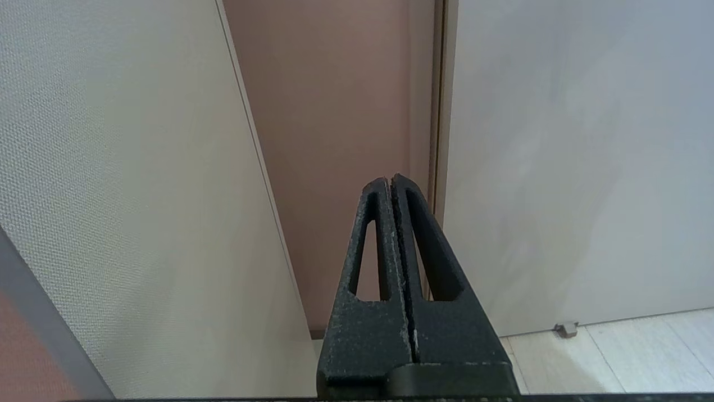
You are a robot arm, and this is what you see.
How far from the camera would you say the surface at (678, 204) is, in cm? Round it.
68 centimetres from the camera.

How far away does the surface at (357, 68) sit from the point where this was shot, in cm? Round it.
60 centimetres, roughly.

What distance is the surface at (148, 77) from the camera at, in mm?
Maybe 283 millimetres.

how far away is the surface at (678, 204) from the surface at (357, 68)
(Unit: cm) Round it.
Best guess: 65 centimetres.

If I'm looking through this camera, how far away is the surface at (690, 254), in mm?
Its depth is about 759 millimetres.

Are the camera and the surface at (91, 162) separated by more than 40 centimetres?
no

